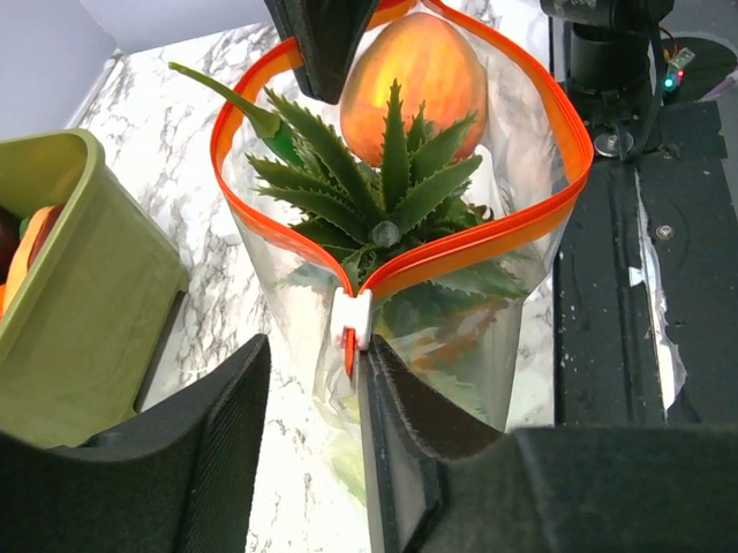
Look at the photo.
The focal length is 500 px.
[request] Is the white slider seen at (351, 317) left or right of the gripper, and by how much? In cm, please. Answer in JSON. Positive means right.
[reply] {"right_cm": 1.1}
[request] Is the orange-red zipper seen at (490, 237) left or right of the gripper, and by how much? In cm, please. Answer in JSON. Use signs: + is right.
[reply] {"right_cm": 5.0}
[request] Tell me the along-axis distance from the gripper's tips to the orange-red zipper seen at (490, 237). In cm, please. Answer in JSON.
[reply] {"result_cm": 1.7}
